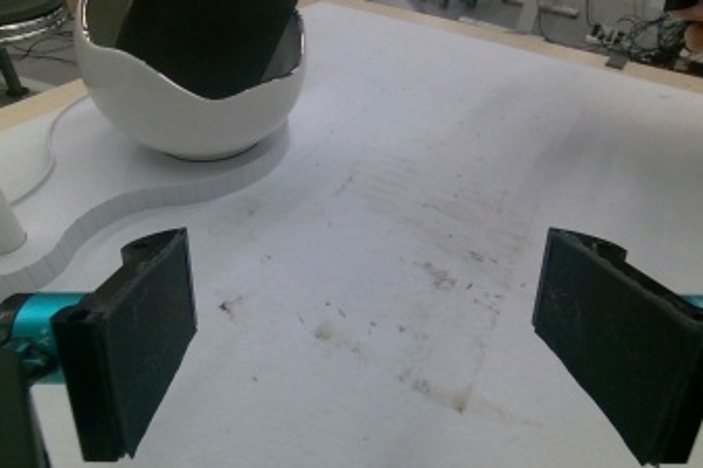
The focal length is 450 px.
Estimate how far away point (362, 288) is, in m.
0.24
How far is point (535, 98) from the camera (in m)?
0.43
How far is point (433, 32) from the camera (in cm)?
55.5
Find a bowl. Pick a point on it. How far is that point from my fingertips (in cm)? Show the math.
Where the fingertips would meet: pixel (363, 279), depth ≈ 11.4 cm
Bowl: pixel (196, 92), depth ≈ 24.3 cm
Ahead = object depth − fingertip depth = 24.3 − 11.4 = 12.9 cm
Right of the fingertips ≈ -7.9 cm
Down from the fingertips ≈ -9.2 cm
Distance = √(ahead² + right² + down²) = √(12.9² + (-7.9)² + (-9.2)²) = 17.7 cm
